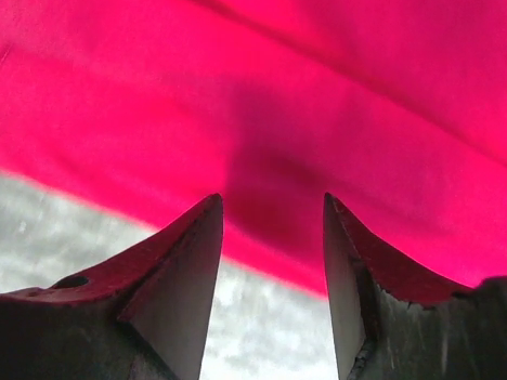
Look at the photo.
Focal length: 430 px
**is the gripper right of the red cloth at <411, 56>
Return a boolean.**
False

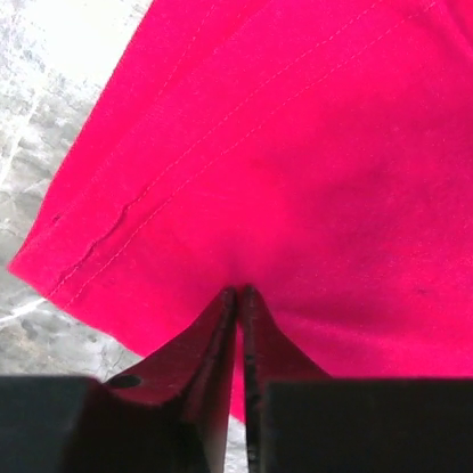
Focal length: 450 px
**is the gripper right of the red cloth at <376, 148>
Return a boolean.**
False

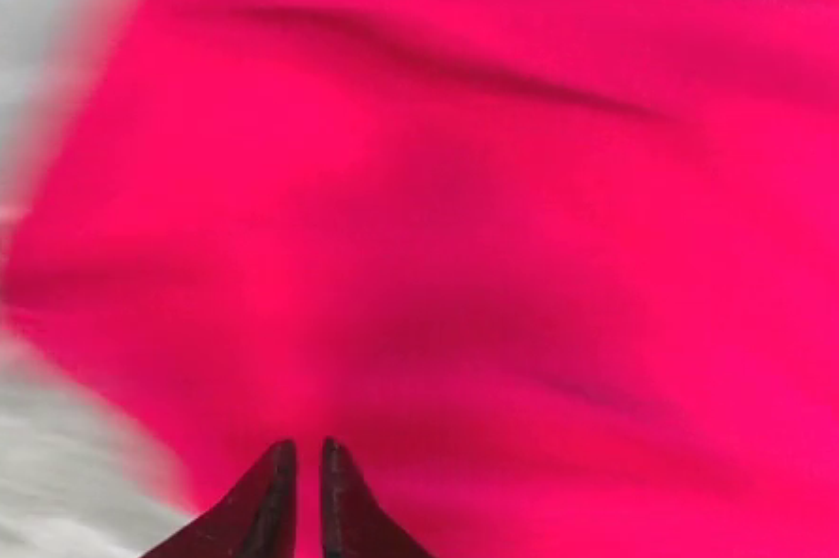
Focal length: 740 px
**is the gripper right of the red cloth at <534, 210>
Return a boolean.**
False

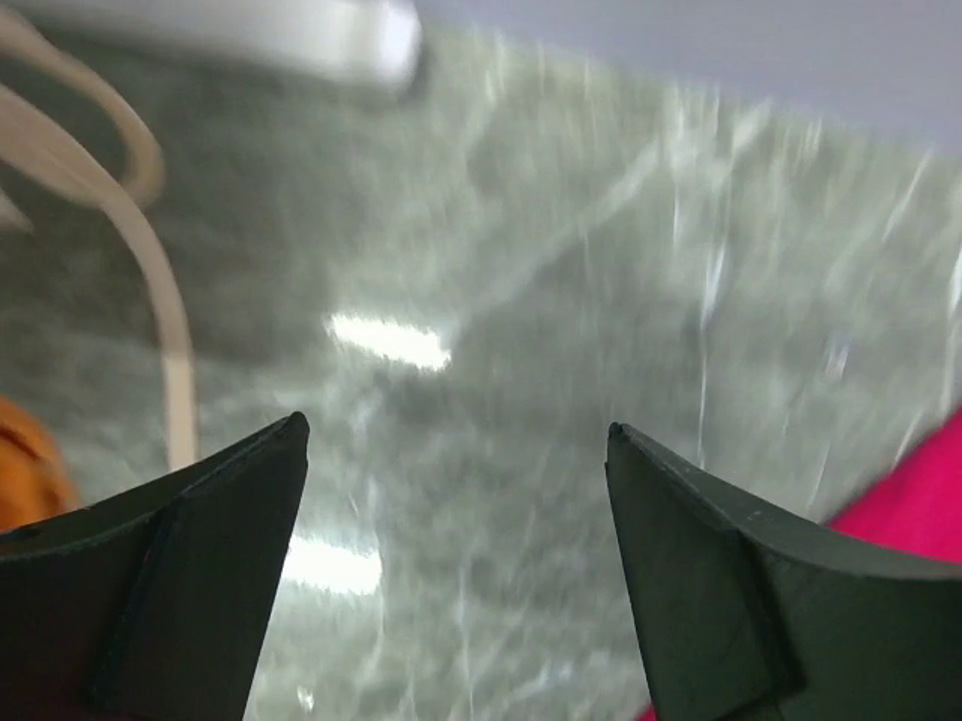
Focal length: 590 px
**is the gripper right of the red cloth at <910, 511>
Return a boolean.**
False

